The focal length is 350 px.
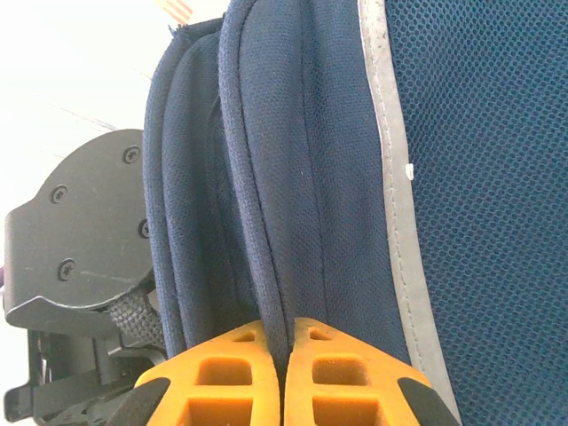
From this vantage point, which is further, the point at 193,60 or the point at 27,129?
the point at 27,129

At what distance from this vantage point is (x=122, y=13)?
1.533ft

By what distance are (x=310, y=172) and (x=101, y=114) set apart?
0.50 metres

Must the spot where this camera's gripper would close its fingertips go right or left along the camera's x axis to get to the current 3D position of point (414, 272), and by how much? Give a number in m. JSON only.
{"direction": "right", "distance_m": 0.042}

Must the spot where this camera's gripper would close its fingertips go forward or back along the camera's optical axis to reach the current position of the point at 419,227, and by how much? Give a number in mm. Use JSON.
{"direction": "forward", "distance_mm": 26}

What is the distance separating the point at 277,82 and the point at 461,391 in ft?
0.36

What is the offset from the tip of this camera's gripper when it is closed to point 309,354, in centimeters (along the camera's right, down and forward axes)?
(0.4, -0.6, -2.1)

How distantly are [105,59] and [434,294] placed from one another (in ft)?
1.73

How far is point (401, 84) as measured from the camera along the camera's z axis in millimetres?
121

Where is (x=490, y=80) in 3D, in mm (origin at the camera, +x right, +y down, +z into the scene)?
(76, -49, 128)

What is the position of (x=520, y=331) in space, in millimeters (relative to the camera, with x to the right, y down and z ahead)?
(80, 41, 117)

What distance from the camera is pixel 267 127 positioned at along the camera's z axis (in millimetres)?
90

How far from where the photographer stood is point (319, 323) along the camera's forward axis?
0.09 meters

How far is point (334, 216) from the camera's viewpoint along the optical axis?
0.12m

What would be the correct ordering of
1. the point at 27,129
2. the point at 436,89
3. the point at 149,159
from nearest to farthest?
the point at 149,159 → the point at 436,89 → the point at 27,129

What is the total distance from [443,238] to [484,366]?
43 millimetres

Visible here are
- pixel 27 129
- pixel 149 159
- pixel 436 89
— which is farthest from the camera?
pixel 27 129

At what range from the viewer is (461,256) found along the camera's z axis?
117 mm

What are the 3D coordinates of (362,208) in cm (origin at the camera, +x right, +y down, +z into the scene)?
(2.6, -0.1, 11.9)

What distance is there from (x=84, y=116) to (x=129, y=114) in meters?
0.06

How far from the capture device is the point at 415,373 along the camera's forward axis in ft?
0.22

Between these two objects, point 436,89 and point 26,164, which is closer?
point 436,89

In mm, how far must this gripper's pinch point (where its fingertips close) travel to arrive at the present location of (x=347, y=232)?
41

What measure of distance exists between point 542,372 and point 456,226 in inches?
2.16

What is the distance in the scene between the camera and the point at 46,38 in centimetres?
42.6

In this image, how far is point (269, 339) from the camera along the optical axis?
0.08 m
